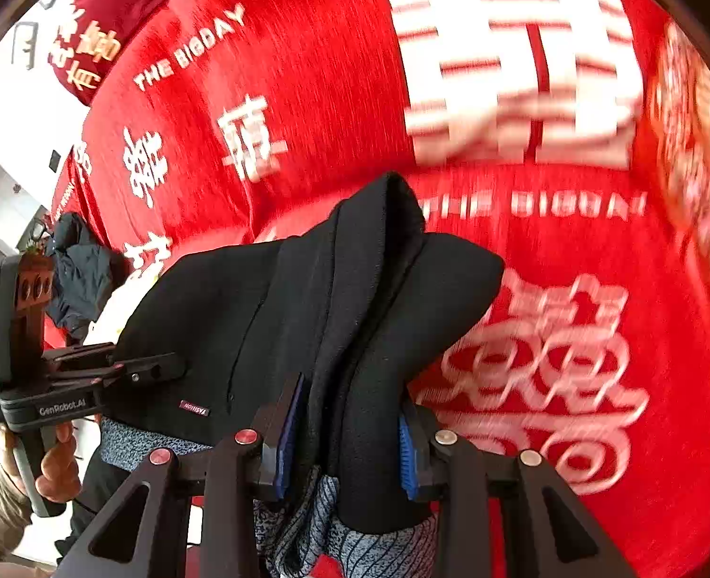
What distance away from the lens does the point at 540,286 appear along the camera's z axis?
0.219m

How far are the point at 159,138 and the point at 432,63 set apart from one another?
0.546m

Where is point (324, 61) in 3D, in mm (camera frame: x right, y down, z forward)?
(-38, -306, 303)

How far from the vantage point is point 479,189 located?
329 mm

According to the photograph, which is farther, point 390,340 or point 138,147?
point 138,147

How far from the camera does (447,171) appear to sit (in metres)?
0.377

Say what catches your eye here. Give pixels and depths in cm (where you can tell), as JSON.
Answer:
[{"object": "pants", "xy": [362, 289], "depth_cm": 12.0}, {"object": "dark garment", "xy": [82, 274]}]

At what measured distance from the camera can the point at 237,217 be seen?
56.2cm

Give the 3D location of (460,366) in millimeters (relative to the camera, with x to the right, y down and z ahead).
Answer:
(82, 59, 209)

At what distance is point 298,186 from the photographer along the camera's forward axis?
466 millimetres

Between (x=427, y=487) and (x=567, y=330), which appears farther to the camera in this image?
(x=567, y=330)

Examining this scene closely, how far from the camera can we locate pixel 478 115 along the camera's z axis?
0.955ft

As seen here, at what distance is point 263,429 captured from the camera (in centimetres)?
8.2

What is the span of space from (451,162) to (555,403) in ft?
1.089

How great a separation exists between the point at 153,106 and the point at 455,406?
0.717m

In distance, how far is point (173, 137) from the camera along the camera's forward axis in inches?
18.12

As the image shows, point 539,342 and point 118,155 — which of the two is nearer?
point 539,342

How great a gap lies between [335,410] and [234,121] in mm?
493
